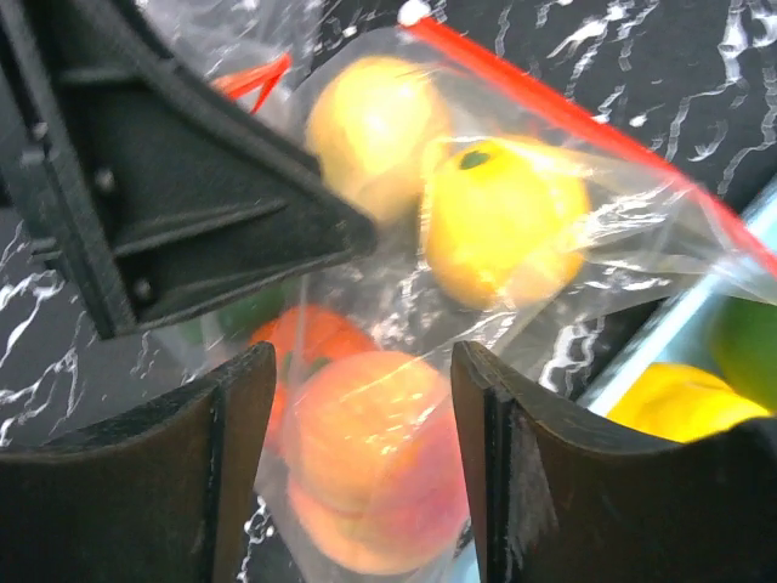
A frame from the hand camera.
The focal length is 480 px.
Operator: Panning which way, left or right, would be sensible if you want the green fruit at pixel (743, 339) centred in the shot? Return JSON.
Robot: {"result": "right"}
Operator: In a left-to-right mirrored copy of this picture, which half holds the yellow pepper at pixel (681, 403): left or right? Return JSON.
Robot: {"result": "left"}
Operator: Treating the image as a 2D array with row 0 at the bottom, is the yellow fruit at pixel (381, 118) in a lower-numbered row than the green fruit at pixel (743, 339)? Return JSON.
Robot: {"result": "no"}
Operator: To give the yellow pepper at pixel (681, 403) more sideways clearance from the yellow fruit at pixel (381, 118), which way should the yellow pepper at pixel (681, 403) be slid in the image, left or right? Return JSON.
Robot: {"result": "right"}
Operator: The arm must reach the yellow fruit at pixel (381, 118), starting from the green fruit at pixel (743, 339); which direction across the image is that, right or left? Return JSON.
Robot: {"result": "left"}
